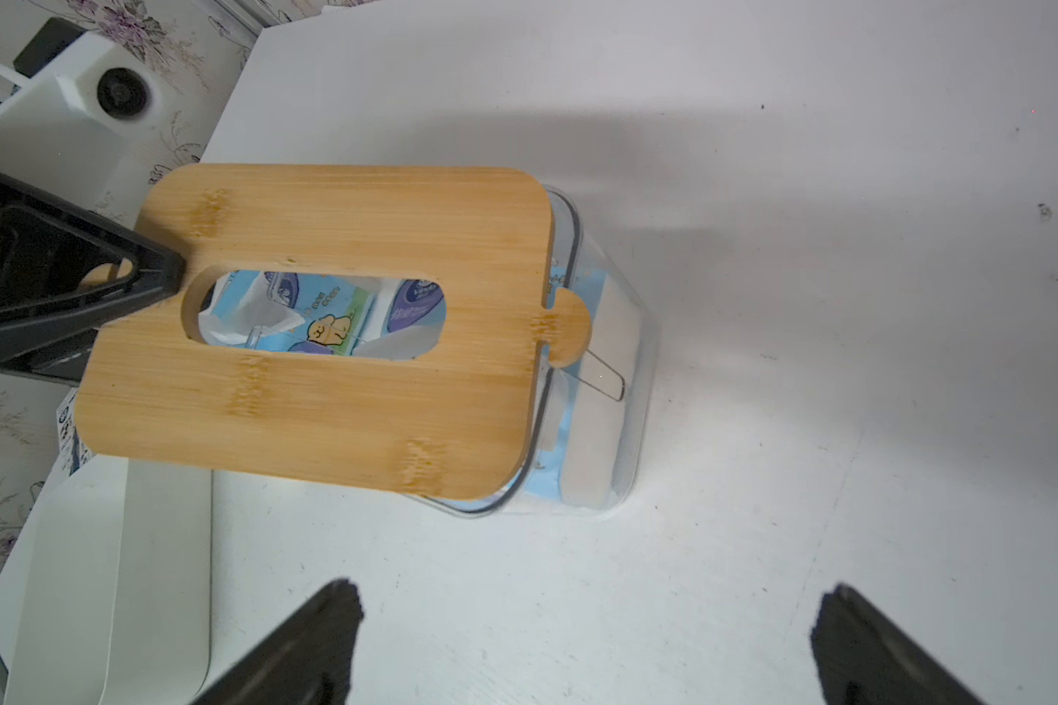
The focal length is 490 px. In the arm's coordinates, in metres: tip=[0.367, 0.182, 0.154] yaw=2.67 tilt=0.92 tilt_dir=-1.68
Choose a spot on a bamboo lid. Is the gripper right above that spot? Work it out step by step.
Bamboo lid: at (342, 396)
Where the gripper would land: (723, 572)
Gap right in the picture ≈ -0.097 m
Gap up in the picture ≈ 0.054 m
Picture right, in the arm's axes = (cos(yaw), sin(yaw)) = (cos(2.67), sin(2.67)) = (-0.891, 0.454)
Picture up, in the arm's axes = (-sin(yaw), cos(yaw)) = (-0.454, -0.891)
Move = gap right × picture right + gap up × picture up = -0.097 × (-0.891, 0.454) + 0.054 × (-0.454, -0.891) = (0.062, -0.092) m
Target = tip + move = (0.367, 0.182) + (0.062, -0.092) = (0.429, 0.090) m
Distance to move = √(0.062² + (-0.092)²) = 0.111 m
Lined up (within 0.02 m)? 0.111 ≥ 0.02, so no
